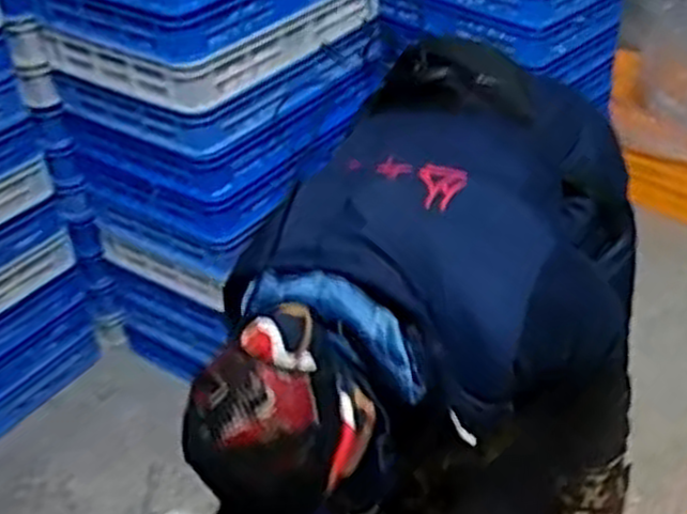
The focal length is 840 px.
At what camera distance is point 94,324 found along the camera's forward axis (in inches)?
86.10

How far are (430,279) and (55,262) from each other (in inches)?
51.30

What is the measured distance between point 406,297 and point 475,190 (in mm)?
191

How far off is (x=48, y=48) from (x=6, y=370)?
74.4 centimetres

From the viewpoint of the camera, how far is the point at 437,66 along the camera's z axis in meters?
1.136

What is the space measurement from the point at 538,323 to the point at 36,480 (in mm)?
1342

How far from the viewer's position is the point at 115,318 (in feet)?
7.245

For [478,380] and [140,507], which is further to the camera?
[140,507]

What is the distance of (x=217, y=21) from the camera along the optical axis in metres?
1.549

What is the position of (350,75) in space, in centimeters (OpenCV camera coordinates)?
(1.9, -40.7, 187.0)

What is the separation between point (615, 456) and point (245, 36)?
3.440 ft

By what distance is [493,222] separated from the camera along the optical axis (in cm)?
103.6

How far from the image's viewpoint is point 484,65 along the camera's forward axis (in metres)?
1.129

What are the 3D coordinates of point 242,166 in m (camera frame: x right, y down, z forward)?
(-0.198, -0.189, 1.763)

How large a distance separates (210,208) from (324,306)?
34.91 inches

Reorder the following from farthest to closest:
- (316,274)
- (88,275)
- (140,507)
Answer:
(88,275) → (140,507) → (316,274)

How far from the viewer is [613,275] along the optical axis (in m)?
1.290

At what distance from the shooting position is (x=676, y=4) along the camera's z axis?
2.639m

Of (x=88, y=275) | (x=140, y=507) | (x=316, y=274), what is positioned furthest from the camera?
(x=88, y=275)

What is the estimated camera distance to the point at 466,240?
1009mm

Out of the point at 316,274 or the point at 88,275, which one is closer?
the point at 316,274

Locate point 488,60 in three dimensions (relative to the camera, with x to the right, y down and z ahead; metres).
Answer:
(0.199, -0.271, 1.124)
